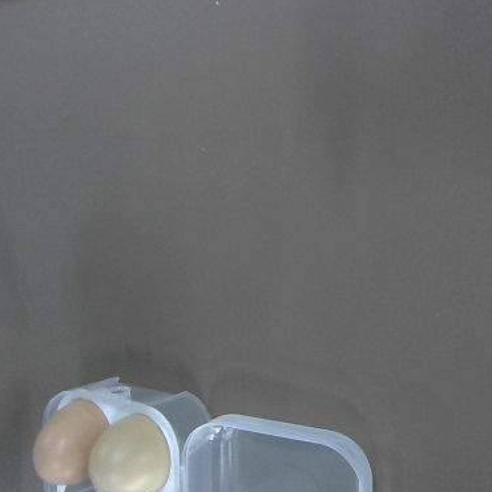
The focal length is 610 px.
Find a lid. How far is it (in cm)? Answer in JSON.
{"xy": [247, 466], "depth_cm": 34.6}
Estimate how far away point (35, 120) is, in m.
0.424
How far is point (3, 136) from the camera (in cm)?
44.0
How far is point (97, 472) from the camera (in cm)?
31.9
